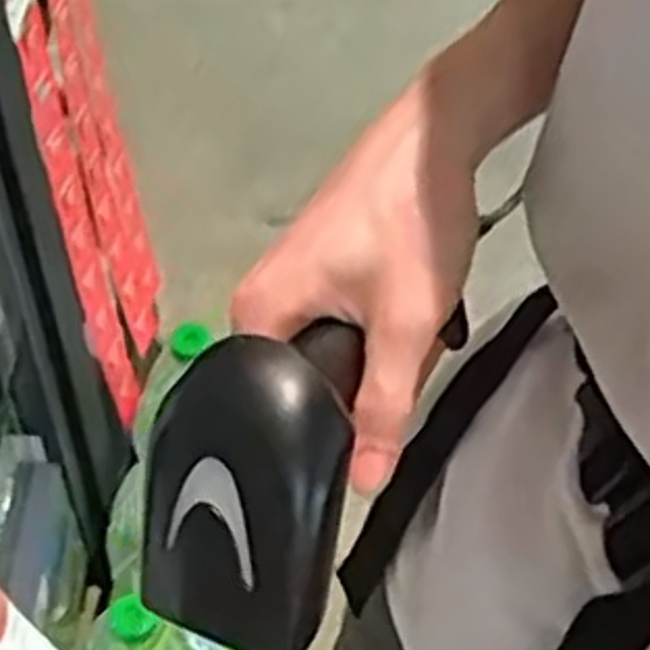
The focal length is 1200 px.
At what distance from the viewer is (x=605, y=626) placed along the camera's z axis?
436mm

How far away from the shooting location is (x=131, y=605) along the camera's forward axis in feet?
3.74

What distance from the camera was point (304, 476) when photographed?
37.1cm

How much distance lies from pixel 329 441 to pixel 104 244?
109.9 cm

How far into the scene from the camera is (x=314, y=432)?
37.3 cm

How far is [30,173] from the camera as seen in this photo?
1.18 m

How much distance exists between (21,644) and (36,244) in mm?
407

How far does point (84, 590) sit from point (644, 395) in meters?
1.21

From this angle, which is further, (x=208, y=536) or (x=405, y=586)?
(x=405, y=586)

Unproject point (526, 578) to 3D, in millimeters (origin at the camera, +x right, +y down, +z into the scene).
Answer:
(80, 101, 479)

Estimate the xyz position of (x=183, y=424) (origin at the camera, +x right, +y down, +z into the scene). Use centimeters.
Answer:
(-4.5, 3.2, 38.3)

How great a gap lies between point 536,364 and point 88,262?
922mm

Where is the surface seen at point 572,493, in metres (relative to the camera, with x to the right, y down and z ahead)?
(0.096, 0.066, 0.472)

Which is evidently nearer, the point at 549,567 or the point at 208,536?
the point at 208,536

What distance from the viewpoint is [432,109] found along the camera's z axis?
41.5 cm

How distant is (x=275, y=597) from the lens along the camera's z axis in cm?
37.3

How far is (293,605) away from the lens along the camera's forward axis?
1.226 ft

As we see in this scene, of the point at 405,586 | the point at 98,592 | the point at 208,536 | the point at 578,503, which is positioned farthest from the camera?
the point at 98,592

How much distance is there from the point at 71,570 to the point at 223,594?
3.621ft

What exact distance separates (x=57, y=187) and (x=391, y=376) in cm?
92.0

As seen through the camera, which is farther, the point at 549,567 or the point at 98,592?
the point at 98,592

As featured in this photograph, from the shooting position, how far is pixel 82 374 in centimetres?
138.5

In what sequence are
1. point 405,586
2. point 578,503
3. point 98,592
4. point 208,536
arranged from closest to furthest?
point 208,536 → point 578,503 → point 405,586 → point 98,592
